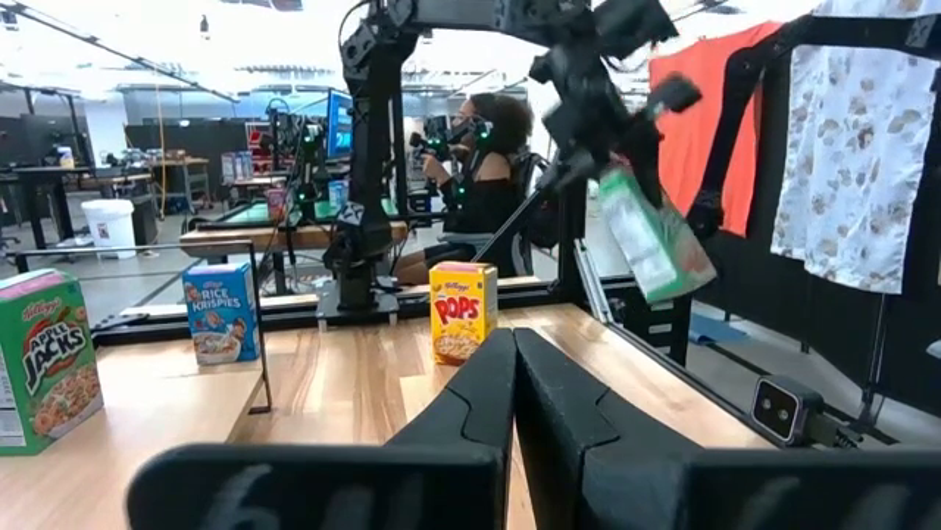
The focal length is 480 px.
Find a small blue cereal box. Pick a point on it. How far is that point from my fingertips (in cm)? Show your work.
Where the fingertips would meet: pixel (517, 352), depth: about 11.0 cm
Small blue cereal box: pixel (216, 284), depth: about 48.4 cm
Forward = object depth - fingertip depth = 48.4 - 11.0 = 37.4 cm
Right of the fingertips: about -27.2 cm
Down from the fingertips: about -0.3 cm
Straight-line distance = sqrt(forward^2 + right^2 + down^2) = sqrt(37.4^2 + (-27.2)^2 + (-0.3)^2) = 46.2 cm
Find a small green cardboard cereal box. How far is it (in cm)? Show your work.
Position in the image: (50, 389)
Edges: (51, 270), (51, 443)
Apparent size = 443 - 270 = 173 px
Real size: about 13.6 cm
Depth = focal length * real size / apparent size = 480 * 13.6 / 173 = 37.7 cm
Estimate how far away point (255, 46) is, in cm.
430.2
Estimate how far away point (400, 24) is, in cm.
60.9
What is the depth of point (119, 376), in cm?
58.0
